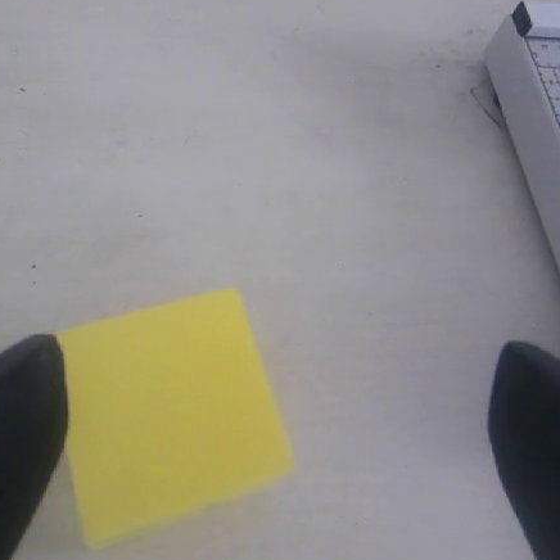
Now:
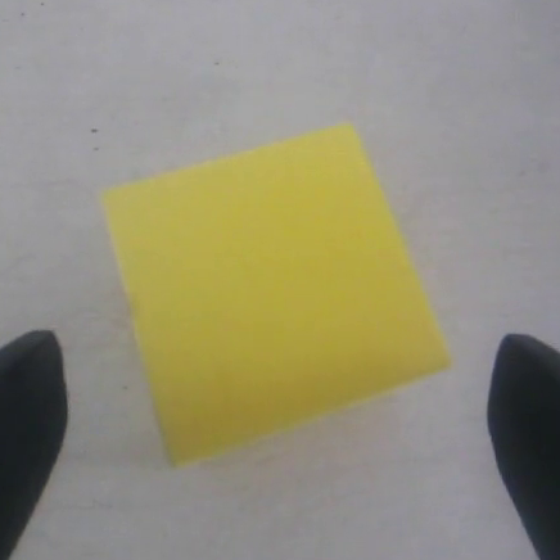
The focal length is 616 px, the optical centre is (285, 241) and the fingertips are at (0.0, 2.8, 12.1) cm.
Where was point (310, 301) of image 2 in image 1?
[196, 424]
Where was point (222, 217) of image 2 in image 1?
[137, 359]
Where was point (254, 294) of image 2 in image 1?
[157, 418]
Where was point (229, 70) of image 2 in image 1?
[147, 222]
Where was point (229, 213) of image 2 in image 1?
[142, 357]
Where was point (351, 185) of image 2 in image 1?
[232, 338]
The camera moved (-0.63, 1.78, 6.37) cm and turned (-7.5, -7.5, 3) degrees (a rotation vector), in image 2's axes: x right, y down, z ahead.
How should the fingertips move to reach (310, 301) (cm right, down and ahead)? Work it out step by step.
Same point in image 1: (196, 424)
Lens distortion: small
With the camera's turn undone = (196, 424) rotated by (7.5, 7.5, -3) degrees = (286, 340)
Shift in y = 340 - 301 = 39 px
Pixels from centre = 340 - 241 = 99 px
Depth = (focal length * move down - pixels from centre * move ahead) / shift = (616 * 1.78 - 99 * 6.37) / 39 = (1096.48 - 630.63) / 39 = 465.85 / 39 = 11.9 cm
Right of the camera = (x - centre x) * depth / focal length = (310 - 285) * 11.9 / 616 = 0.5 cm
Down from the camera = (y - centre y) * depth / focal length = (301 - 241) * 11.9 / 616 = 1.2 cm
From the fingertips = (right, down, depth) - fingertips = (0.5, 1.2, 11.9) - (0.0, 2.8, 12.1) = (0.5, -1.6, -0.2) cm
Is that point where the fingertips would close? maybe
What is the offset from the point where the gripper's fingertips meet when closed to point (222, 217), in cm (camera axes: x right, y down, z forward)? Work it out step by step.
Same point in image 1: (137, 359)
Lens distortion: small
With the camera's turn undone = (137, 359) rotated by (7.5, 7.5, -3) degrees = (226, 280)
Shift in y = 280 - 217 = 63 px
Pixels from centre = 280 - 241 = 39 px
Depth = (focal length * move down - pixels from centre * move ahead) / shift = (616 * 1.78 - 39 * 6.37) / 63 = (1096.48 - 248.43) / 63 = 848.05 / 63 = 13.5 cm
Right of the camera = (x - centre x) * depth / focal length = (222 - 285) * 13.5 / 616 = -1.4 cm
Down from the camera = (y - centre y) * depth / focal length = (217 - 241) * 13.5 / 616 = -0.5 cm
From the fingertips = (right, down, depth) - fingertips = (-1.4, -0.5, 13.5) - (0.0, 2.8, 12.1) = (-1.4, -3.3, 1.4) cm
Is that point where the fingertips would close? no
